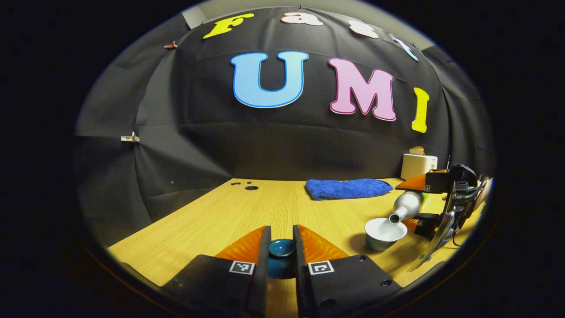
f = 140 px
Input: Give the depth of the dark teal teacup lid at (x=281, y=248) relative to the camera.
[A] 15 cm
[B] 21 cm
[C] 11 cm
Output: C
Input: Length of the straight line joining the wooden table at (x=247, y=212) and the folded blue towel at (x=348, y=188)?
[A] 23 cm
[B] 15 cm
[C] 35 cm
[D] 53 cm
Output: C
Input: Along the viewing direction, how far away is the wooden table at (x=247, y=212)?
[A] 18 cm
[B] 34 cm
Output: B
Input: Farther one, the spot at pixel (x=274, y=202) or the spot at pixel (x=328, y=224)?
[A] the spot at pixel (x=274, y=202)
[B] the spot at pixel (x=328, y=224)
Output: A
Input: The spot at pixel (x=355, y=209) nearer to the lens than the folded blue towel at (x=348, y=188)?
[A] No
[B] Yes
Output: B
